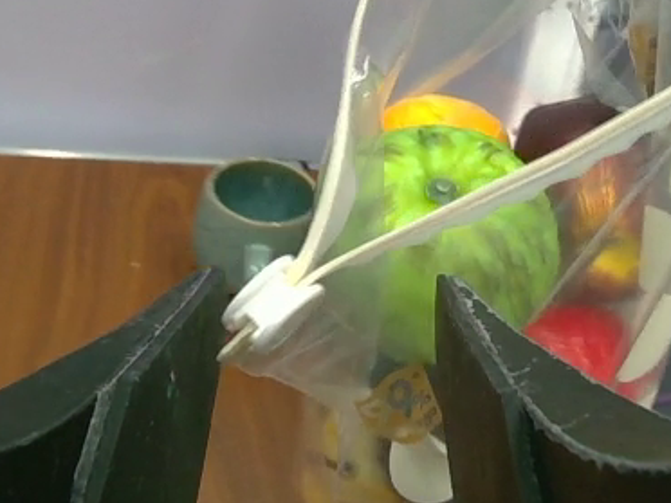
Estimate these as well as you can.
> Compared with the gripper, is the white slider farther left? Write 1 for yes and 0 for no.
1
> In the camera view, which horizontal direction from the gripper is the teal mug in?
Left
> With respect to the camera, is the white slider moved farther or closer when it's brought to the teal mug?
Farther
